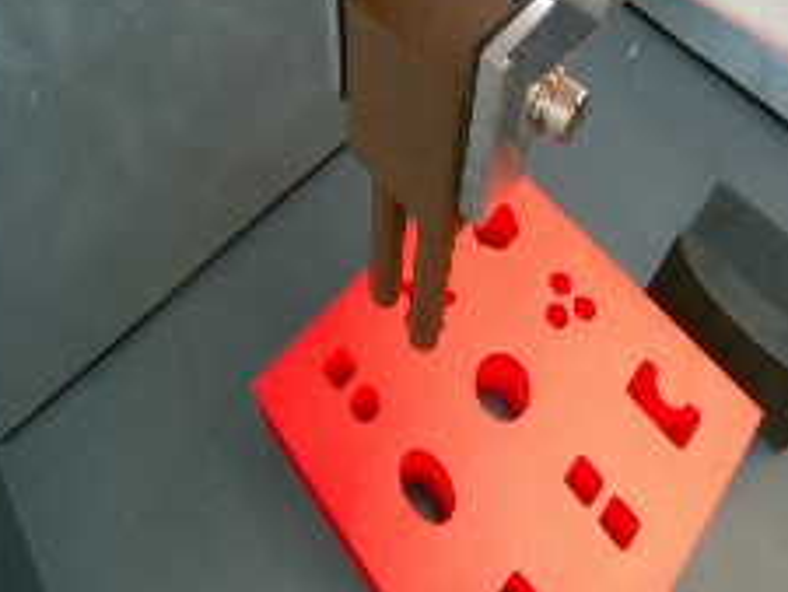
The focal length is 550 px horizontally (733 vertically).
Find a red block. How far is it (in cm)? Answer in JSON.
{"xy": [523, 495], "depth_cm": 31.7}
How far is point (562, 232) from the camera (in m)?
0.397
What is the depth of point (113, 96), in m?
0.391
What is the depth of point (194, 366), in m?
0.403
